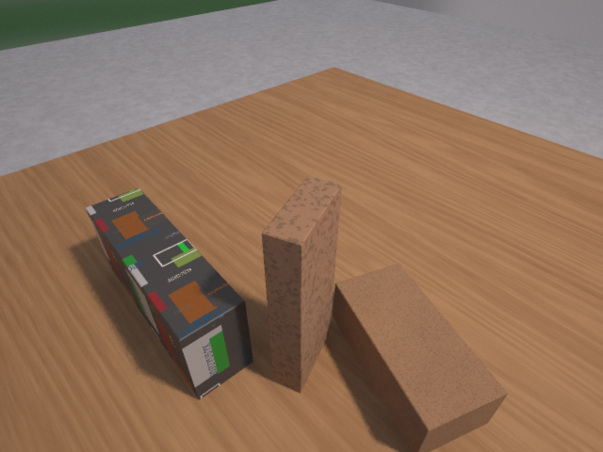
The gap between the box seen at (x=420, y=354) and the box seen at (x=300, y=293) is 11 millimetres.
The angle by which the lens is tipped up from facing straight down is 50 deg.
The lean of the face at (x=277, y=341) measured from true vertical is 0 deg.
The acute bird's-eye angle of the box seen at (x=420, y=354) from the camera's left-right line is 68 deg.
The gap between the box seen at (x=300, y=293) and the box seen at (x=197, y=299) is 26 millimetres.
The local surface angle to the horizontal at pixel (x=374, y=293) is 0 deg.
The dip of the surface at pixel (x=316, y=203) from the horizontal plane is 0 deg.
